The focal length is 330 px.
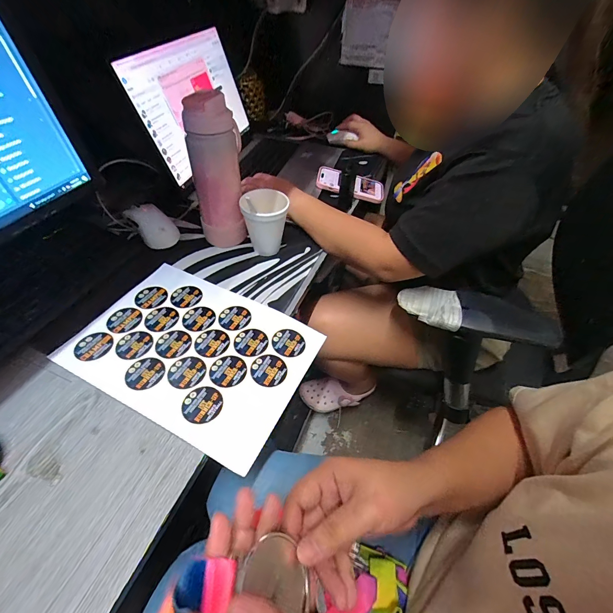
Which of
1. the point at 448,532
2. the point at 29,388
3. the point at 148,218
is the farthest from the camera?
the point at 148,218

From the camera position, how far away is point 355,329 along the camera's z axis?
0.693m

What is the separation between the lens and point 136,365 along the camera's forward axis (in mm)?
417

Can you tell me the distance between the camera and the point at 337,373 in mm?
788

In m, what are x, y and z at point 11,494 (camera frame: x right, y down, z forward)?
(-0.292, 0.185, 0.322)

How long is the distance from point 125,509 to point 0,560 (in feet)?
0.338

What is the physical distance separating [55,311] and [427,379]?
0.733 m

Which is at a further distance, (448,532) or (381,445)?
(381,445)

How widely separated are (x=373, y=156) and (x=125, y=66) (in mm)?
568

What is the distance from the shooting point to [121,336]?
0.446 m

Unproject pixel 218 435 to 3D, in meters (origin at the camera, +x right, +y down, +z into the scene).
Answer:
(-0.098, 0.143, 0.361)

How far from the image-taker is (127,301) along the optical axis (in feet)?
1.607

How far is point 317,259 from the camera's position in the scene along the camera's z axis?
0.572 meters

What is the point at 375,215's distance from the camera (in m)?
0.978

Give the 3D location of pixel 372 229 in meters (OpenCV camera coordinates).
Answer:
(0.107, -0.125, 0.531)

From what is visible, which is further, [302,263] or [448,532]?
[302,263]

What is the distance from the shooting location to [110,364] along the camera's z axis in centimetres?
41.6

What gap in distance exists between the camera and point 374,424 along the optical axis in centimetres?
108.4

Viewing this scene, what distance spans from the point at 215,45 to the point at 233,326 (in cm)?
68.6

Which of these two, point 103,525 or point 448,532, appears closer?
point 103,525

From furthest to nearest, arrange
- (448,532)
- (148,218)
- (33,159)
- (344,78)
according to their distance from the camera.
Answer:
(344,78) > (148,218) > (33,159) > (448,532)

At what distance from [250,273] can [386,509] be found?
1.284 feet

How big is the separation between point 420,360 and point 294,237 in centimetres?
38.9
